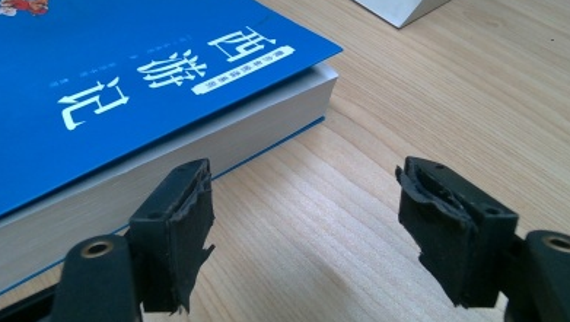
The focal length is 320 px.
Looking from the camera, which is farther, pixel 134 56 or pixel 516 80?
pixel 516 80

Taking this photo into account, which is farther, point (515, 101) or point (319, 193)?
point (515, 101)

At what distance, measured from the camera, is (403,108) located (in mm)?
185

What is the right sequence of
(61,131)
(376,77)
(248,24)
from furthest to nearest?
1. (376,77)
2. (248,24)
3. (61,131)

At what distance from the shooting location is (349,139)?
0.17m

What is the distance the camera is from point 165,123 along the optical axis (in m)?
0.11

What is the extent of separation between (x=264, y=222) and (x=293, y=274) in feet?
0.08

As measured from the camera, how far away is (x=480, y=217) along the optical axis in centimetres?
6.5

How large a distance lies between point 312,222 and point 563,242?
0.293ft

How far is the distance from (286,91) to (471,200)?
0.08 metres

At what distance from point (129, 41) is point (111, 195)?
0.249ft

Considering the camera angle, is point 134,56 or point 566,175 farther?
point 566,175

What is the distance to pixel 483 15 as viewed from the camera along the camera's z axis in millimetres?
255

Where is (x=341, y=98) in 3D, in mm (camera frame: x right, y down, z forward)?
(33, -37, 185)

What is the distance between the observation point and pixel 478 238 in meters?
0.07

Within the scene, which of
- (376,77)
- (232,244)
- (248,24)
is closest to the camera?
(232,244)

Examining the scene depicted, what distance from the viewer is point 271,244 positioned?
0.435 feet

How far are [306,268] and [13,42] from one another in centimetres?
16.2

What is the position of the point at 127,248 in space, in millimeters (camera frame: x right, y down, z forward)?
(-31, 17, 62)

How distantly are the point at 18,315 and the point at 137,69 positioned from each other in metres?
0.10

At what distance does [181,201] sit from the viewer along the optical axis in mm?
71

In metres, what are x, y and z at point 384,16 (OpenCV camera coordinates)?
(0.074, -0.108, 0.235)

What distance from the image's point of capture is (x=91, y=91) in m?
0.12
